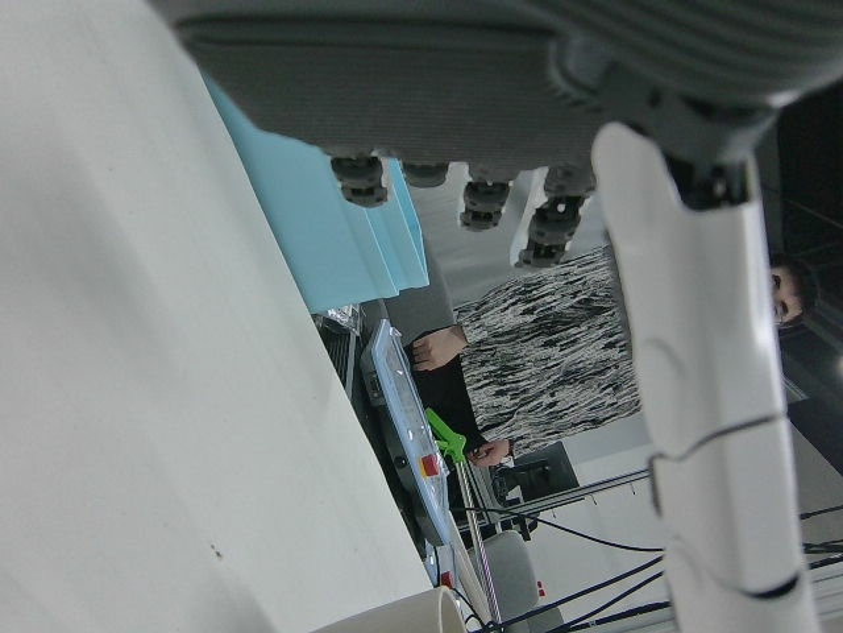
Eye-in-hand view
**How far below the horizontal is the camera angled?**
Roughly 6°.

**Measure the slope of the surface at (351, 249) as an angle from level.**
Roughly 87°.

